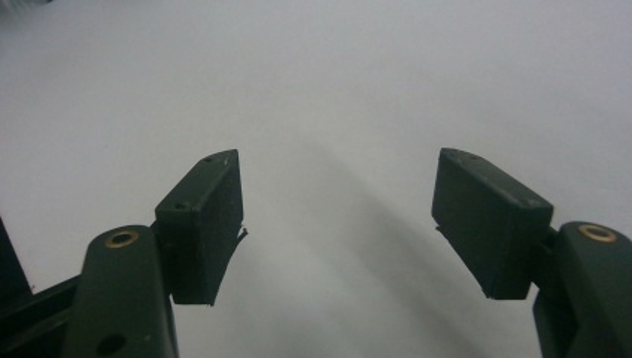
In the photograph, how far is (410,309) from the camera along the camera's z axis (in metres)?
0.124

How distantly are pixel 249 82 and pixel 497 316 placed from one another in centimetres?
17.1

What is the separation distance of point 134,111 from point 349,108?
13.7 centimetres

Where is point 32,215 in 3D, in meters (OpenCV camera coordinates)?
(-0.162, 0.021, 0.184)

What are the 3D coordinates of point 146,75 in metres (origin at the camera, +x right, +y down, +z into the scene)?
(-0.114, -0.070, 0.219)

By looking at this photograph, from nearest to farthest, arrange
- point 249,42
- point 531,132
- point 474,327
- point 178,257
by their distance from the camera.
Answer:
point 178,257 < point 474,327 < point 531,132 < point 249,42

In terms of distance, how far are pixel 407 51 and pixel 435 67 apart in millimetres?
20

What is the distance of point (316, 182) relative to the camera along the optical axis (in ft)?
0.514

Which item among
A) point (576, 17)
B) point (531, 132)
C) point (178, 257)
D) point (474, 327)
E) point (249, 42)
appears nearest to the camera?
point (178, 257)

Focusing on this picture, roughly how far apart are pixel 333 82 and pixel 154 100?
11.5 centimetres

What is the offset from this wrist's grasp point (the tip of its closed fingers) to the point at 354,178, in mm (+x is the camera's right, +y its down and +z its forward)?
(9, -7, 41)

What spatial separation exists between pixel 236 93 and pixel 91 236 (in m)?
0.110

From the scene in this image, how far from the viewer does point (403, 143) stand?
0.514ft

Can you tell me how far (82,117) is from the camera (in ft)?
0.700

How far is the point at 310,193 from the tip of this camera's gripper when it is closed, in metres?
0.044

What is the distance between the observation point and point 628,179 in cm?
12.9

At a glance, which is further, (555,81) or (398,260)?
(555,81)

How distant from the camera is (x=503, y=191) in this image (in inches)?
2.93

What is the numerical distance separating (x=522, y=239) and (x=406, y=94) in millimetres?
113

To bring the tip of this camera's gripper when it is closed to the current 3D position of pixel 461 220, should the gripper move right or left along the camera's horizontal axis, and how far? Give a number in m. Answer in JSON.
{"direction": "right", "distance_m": 0.031}

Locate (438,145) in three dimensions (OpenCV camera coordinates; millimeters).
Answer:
(58, -16, 153)

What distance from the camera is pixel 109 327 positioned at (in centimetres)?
4.8

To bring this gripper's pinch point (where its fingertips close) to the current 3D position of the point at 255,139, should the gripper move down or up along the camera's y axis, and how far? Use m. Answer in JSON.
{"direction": "up", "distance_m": 0.028}

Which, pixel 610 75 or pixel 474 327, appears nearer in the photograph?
pixel 474 327

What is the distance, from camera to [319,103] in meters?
0.178

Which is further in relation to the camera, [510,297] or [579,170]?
[579,170]

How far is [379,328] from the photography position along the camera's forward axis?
0.405 ft
